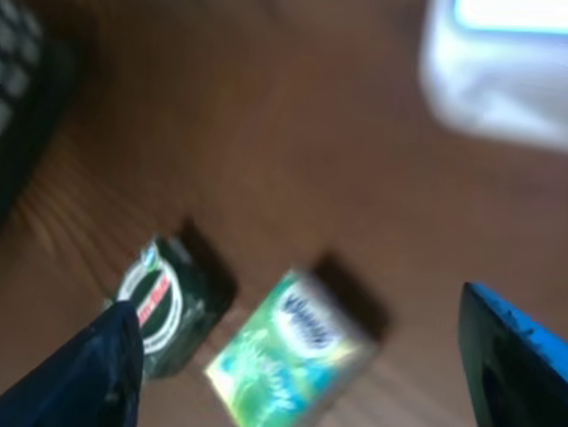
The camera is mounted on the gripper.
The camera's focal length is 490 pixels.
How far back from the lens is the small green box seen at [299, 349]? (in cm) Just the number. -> 22.9
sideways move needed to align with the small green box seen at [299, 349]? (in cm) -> right 0.5
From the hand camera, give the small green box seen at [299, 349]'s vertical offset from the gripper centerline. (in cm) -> down 10.7
